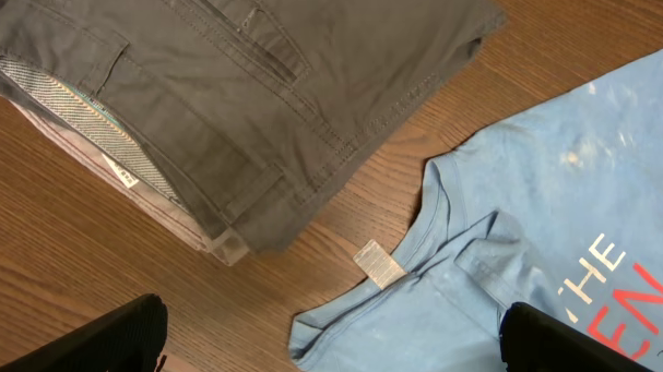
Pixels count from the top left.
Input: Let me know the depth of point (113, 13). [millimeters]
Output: 248
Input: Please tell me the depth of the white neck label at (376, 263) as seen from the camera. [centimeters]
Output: 32.0
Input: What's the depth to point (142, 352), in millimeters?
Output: 85
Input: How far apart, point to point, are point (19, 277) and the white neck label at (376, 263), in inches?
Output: 12.1
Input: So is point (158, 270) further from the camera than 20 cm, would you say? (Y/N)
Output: Y
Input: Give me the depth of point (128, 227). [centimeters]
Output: 31.0
